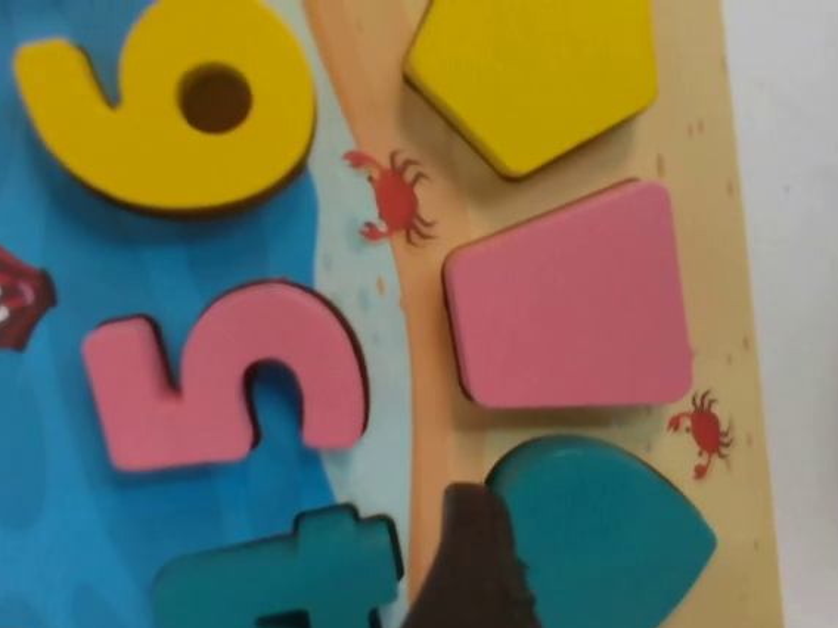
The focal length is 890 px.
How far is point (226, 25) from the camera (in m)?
0.115
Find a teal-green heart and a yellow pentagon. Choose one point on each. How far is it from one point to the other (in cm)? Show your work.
Teal-green heart: pixel (620, 538), depth ≈ 13.6 cm
Yellow pentagon: pixel (530, 75), depth ≈ 12.0 cm
Gap in the image plane ≈ 6.7 cm
Depth gap = 13.6 - 12.0 = 1.6 cm
Distance = √(gap in the image plane² + depth gap²) = √(6.7² + 1.6²) = 6.9 cm
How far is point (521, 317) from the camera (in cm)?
12.5
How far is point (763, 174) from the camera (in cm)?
13.7
